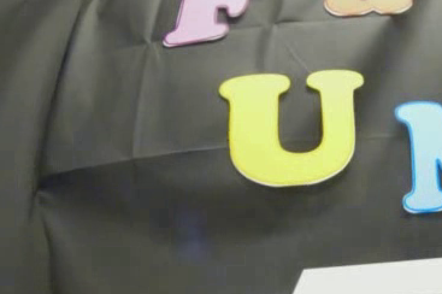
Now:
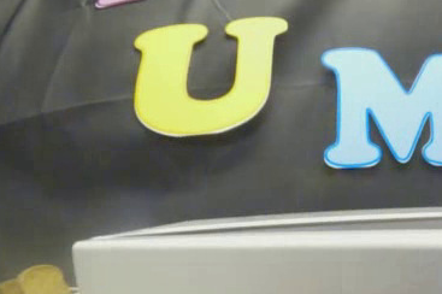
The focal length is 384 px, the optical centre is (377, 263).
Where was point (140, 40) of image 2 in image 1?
[224, 88]
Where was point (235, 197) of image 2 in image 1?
[330, 238]
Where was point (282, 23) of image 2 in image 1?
[358, 77]
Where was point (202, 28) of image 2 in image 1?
[284, 79]
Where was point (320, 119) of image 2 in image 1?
[397, 169]
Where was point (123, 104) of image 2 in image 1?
[218, 153]
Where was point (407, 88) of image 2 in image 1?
out of view
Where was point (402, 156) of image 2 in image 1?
out of view
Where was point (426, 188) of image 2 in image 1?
out of view
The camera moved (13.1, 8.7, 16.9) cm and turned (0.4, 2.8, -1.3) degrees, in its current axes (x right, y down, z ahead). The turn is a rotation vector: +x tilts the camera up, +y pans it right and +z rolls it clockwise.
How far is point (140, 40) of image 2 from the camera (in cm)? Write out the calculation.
Match in image 1: (224, 88)
Lens distortion: too large to triangulate
Estimated depth ~ 60.2 cm
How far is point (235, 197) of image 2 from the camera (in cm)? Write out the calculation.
Match in image 1: (330, 238)
Lens distortion: too large to triangulate
Estimated depth ~ 71.7 cm
